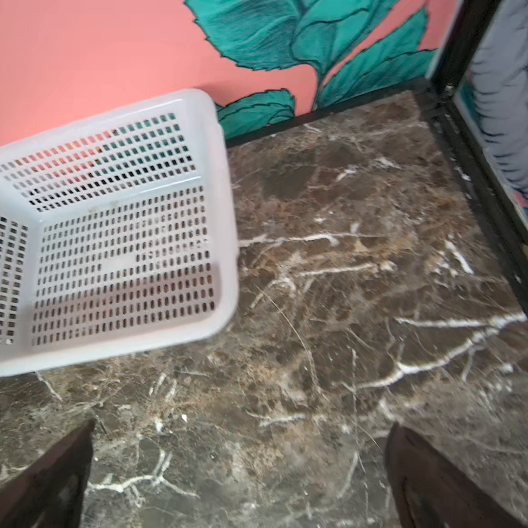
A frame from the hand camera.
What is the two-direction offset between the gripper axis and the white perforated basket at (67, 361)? Left by 15.3 cm / down by 9.6 cm
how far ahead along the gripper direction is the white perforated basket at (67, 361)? 13.8 cm
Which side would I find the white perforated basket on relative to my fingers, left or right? Left
